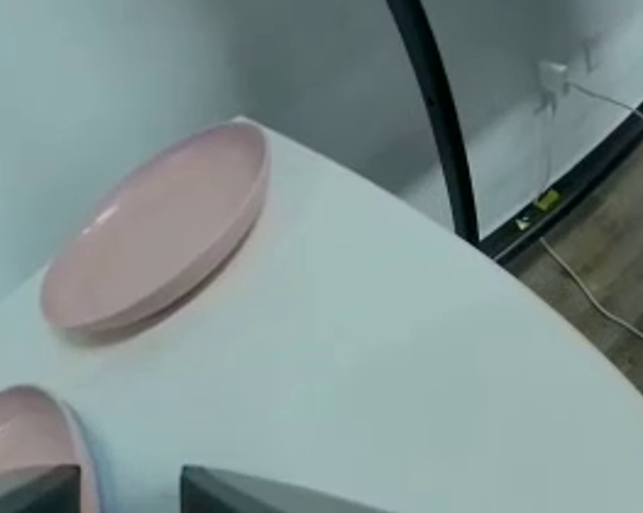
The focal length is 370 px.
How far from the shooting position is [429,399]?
15.3 cm

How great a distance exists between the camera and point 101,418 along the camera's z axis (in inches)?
7.49

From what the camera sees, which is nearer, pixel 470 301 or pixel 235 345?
pixel 470 301

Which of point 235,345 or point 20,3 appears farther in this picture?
point 20,3

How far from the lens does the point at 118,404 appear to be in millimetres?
196

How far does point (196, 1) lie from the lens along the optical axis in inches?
20.79

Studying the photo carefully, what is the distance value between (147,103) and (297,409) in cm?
57.9

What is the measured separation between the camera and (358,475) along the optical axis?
138mm

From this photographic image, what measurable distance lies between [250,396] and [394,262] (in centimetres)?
10.2

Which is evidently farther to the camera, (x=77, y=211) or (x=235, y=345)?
(x=77, y=211)

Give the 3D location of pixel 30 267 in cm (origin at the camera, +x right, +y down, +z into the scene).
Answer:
(-55.5, 1.1, 57.0)

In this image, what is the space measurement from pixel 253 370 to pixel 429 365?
84 millimetres

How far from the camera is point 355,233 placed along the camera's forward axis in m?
0.237

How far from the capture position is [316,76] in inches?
27.02

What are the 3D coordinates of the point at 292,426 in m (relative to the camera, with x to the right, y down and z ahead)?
(-0.009, 0.075, 0.160)

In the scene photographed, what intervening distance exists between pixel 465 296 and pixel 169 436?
15.9cm

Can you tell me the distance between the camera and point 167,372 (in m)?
0.204

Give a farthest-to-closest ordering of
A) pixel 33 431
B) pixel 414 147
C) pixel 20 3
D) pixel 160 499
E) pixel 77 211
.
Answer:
pixel 414 147
pixel 77 211
pixel 20 3
pixel 33 431
pixel 160 499

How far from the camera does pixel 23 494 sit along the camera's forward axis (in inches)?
2.23

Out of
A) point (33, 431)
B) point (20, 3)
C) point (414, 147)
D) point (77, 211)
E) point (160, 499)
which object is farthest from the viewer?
point (414, 147)

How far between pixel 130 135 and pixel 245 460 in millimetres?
589

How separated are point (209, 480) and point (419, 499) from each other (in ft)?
0.259

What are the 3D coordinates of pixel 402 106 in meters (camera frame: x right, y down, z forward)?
(0.176, -0.299, 0.800)
